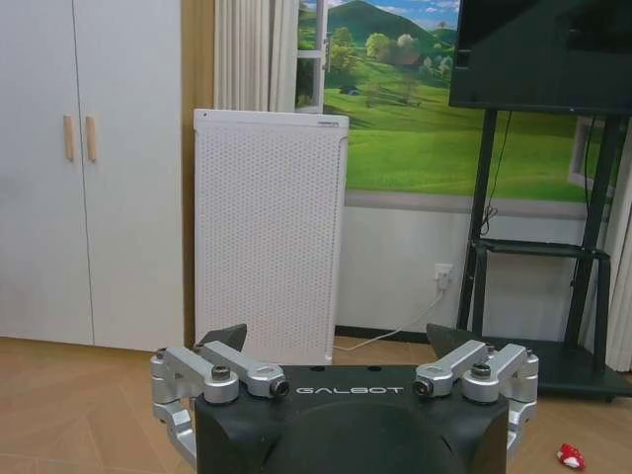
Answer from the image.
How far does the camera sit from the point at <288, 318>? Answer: 5 feet.
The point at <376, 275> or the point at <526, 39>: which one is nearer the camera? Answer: The point at <526, 39>.
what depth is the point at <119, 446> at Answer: 4 feet.
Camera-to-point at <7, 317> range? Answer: 5 feet.
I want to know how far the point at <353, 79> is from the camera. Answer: 6 feet.
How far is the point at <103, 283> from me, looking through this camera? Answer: 5 feet.
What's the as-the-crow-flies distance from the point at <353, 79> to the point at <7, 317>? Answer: 6 feet.
